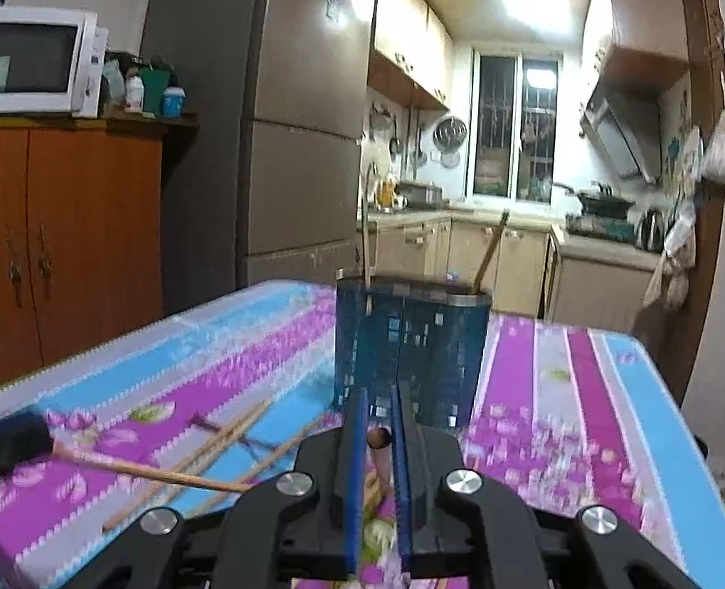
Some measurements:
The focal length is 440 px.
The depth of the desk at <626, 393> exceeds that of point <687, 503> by 0.217 m.
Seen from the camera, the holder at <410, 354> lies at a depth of 0.398 m.
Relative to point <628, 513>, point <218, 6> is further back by 0.724 m.
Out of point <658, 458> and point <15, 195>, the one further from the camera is point <15, 195>.
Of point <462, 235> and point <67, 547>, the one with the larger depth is point <462, 235>.
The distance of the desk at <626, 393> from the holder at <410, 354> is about 0.327 m.
